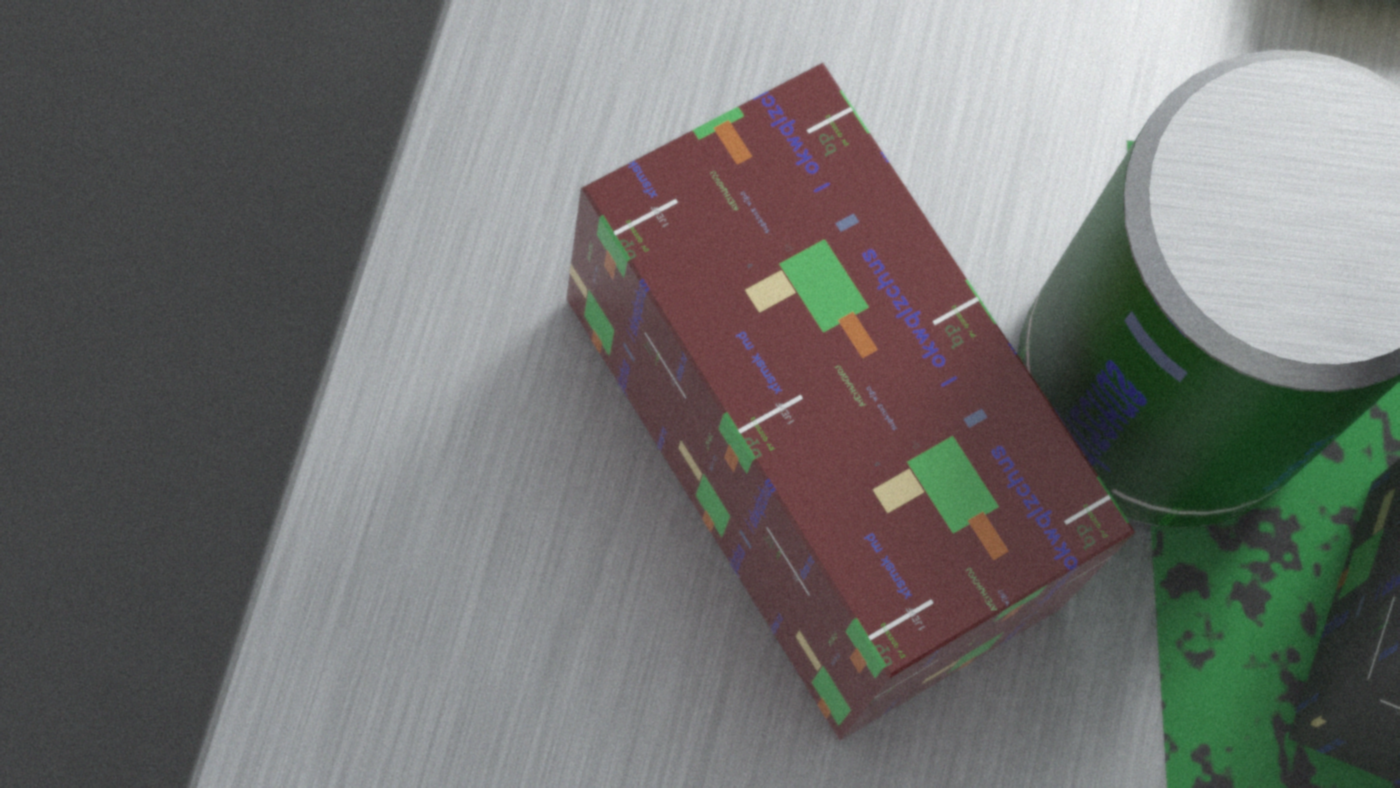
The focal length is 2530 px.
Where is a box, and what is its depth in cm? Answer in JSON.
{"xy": [835, 398], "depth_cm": 52.7}
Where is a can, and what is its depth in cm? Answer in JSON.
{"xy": [1230, 288], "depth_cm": 49.8}
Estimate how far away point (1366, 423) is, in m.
0.611
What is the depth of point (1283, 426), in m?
0.519
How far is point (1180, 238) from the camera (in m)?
0.500
